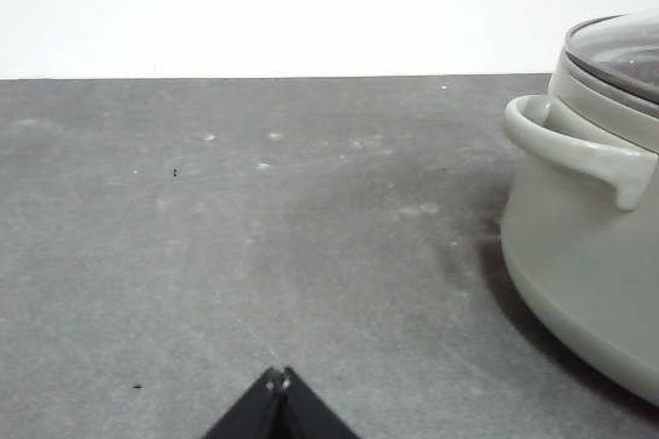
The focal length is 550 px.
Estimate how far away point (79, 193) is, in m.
0.43
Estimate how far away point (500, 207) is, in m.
0.43
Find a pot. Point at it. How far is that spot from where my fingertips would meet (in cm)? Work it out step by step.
Where the fingertips would meet: at (278, 385), depth ≈ 13.3 cm
Pot: at (592, 213), depth ≈ 24.0 cm
Forward = object depth − fingertip depth = 24.0 − 13.3 = 10.7 cm
Right of the fingertips ≈ 13.6 cm
Down from the fingertips ≈ -5.3 cm
Distance = √(forward² + right² + down²) = √(10.7² + 13.6² + (-5.3)²) = 18.1 cm
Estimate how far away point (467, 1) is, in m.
0.68
